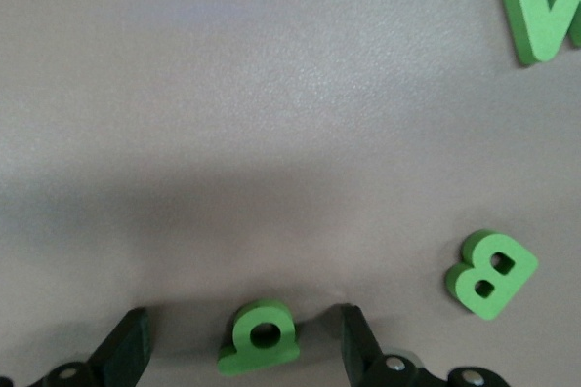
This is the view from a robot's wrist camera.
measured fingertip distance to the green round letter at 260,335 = 0.017 meters
